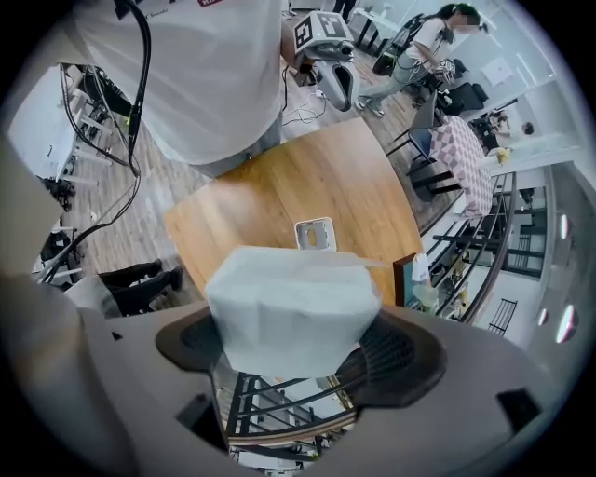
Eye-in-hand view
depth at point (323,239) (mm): 527
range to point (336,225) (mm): 536
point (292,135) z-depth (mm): 1264
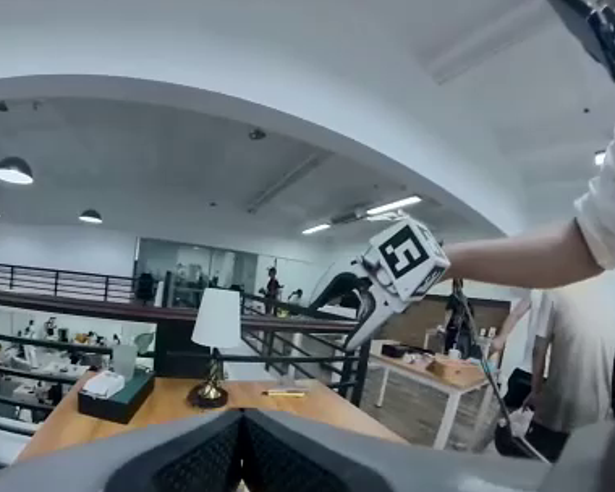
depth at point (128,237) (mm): 4816
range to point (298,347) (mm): 2521
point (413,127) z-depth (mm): 2026
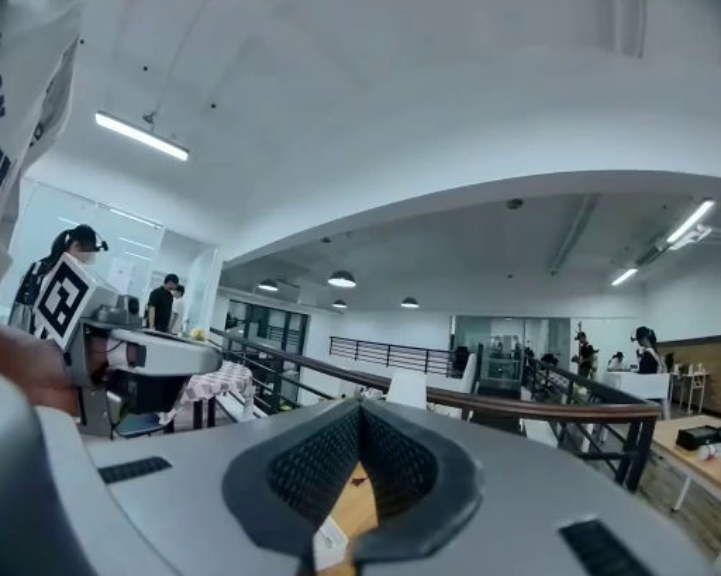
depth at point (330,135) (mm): 2252
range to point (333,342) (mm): 7813
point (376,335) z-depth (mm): 6986
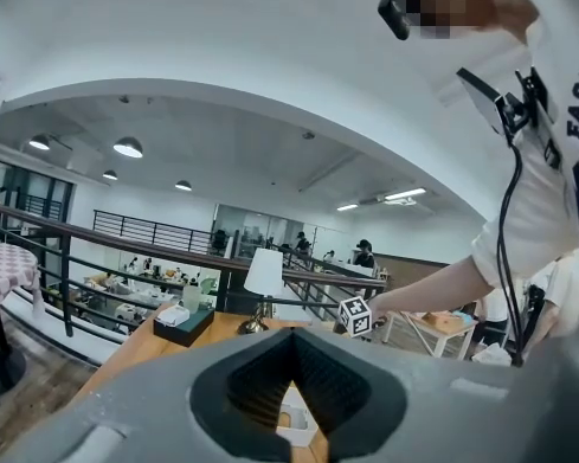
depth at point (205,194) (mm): 5383
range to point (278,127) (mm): 3369
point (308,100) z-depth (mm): 1202
